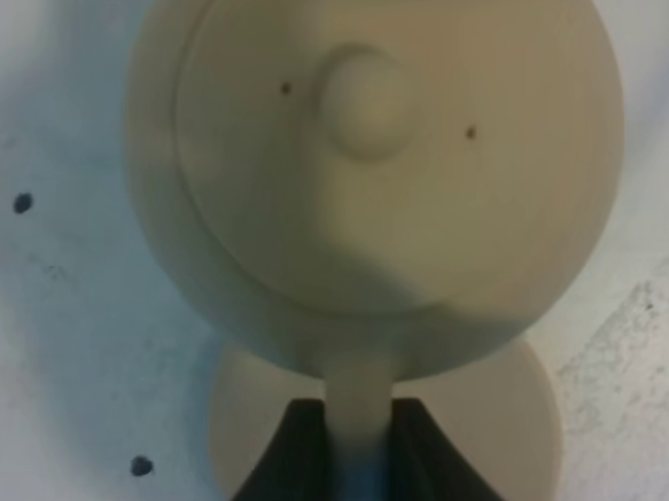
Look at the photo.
distance camera to the point at [344, 493]: 0.106 meters
the point at [539, 408] / the point at [344, 493] distance: 0.117 meters
the point at [71, 305] depth from viewpoint: 0.234 meters
the point at [464, 417] → the point at [8, 101] length: 0.175 meters
depth to the point at [464, 417]: 0.207 meters
